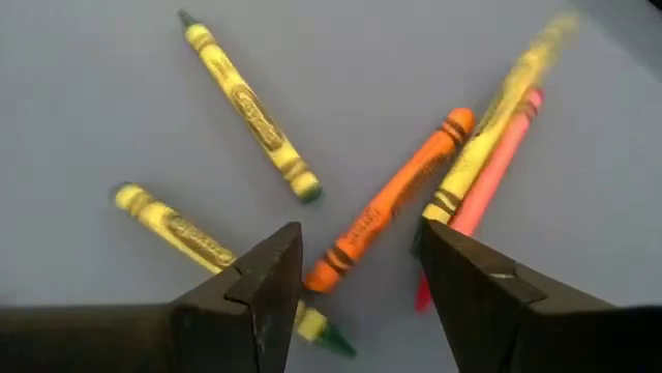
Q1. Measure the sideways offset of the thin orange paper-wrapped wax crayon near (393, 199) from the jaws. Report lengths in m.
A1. right by 0.010 m

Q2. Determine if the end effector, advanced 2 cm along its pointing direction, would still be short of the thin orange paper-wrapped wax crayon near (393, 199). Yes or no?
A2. no

